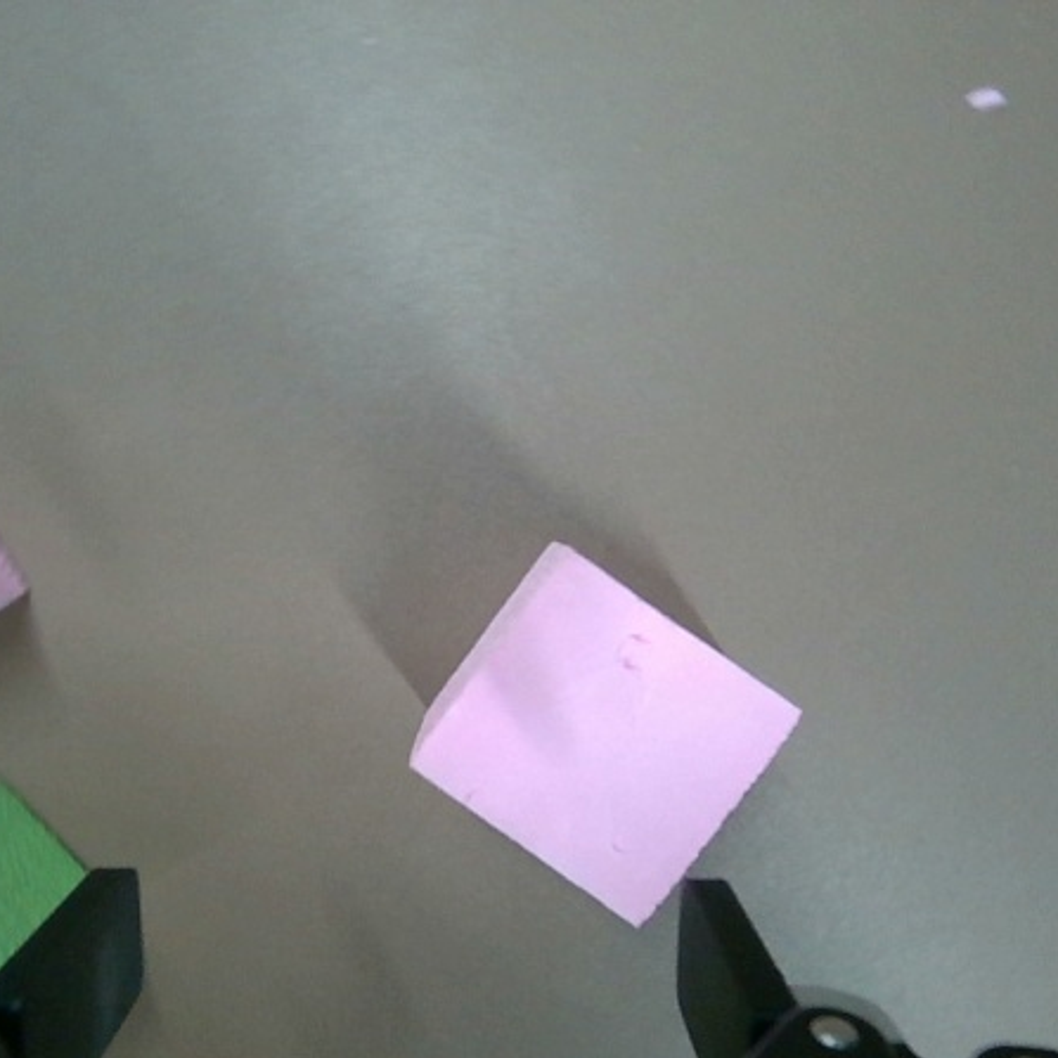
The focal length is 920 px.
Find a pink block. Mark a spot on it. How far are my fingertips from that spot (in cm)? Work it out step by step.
Where the fingertips would meet: pixel (411, 925), depth ~ 16.4 cm
Pink block: pixel (595, 732), depth ~ 20.0 cm
Ahead = object depth - fingertip depth = 20.0 - 16.4 = 3.6 cm
Right of the fingertips ~ 3.8 cm
Down from the fingertips ~ -2.9 cm
Straight-line distance = sqrt(ahead**2 + right**2 + down**2) = sqrt(3.6**2 + 3.8**2 + (-2.9)**2) = 6.0 cm
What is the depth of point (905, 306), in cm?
24.7
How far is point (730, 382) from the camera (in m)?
0.25
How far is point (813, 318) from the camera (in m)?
0.25
